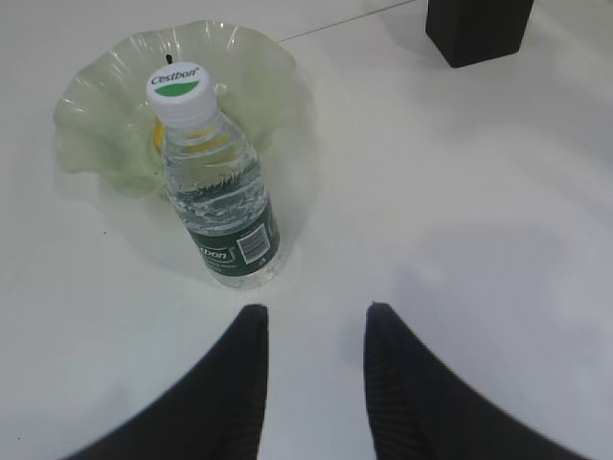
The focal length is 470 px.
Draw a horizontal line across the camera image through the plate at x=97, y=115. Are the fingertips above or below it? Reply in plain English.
In the camera image, the fingertips are below the plate at x=97, y=115.

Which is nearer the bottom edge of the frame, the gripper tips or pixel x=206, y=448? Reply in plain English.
Pixel x=206, y=448 is nearer the bottom of the frame than the gripper tips.

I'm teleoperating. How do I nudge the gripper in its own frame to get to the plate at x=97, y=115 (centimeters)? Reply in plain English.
Approximately 19.9 cm left, 0.0 cm up and 34.1 cm forward.

